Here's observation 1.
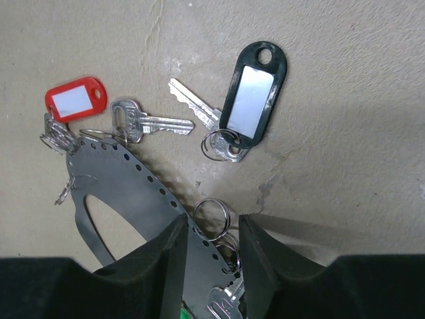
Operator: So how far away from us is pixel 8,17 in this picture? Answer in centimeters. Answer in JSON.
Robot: {"result_cm": 18.5}
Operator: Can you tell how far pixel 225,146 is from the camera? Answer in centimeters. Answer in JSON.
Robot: {"result_cm": 14.4}
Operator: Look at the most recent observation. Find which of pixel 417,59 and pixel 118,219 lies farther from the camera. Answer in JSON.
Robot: {"result": "pixel 118,219"}
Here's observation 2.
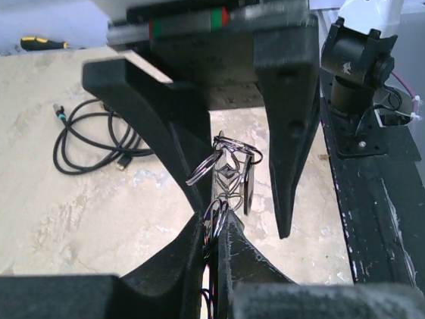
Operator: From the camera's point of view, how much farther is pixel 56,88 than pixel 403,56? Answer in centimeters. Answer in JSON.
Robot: {"result_cm": 9.5}
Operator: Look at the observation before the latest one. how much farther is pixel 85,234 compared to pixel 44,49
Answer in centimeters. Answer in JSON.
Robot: {"result_cm": 4.6}
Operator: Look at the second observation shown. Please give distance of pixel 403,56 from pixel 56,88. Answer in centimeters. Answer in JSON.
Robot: {"result_cm": 65.8}
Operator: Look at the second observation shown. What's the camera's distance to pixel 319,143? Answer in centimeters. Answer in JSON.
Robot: {"result_cm": 48.6}
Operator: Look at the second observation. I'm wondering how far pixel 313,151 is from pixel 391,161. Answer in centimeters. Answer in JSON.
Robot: {"result_cm": 10.8}
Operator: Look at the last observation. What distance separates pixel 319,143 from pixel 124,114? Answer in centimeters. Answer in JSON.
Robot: {"result_cm": 39.7}
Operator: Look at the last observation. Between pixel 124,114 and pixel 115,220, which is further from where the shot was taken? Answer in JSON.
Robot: {"result": "pixel 115,220"}
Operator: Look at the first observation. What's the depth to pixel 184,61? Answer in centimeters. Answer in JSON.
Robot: {"result_cm": 14.0}
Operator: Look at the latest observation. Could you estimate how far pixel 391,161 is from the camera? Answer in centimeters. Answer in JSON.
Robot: {"result_cm": 44.0}
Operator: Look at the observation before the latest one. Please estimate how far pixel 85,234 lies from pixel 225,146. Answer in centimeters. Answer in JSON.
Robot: {"result_cm": 14.9}
